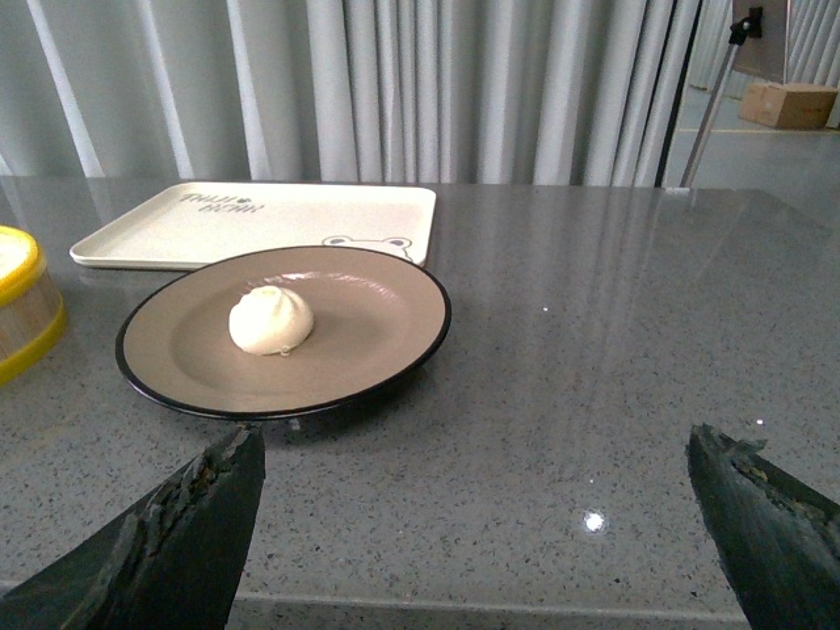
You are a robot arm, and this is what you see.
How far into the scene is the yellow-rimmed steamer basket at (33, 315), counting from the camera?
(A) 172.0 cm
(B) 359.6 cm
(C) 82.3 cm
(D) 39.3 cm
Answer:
D
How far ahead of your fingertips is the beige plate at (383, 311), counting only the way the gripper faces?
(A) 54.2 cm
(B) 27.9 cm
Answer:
B
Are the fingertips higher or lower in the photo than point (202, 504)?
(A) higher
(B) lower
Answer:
A
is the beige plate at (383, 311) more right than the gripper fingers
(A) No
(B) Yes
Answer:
A
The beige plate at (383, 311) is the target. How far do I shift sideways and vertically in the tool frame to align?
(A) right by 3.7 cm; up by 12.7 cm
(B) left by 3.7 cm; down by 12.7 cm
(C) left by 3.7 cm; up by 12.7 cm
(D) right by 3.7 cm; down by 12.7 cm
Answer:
B
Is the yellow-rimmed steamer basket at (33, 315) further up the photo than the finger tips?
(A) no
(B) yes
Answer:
B
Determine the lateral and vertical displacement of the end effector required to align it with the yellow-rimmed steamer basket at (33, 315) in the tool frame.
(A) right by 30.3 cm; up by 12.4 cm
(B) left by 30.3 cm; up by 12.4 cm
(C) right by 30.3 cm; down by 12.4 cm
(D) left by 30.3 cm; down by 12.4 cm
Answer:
D
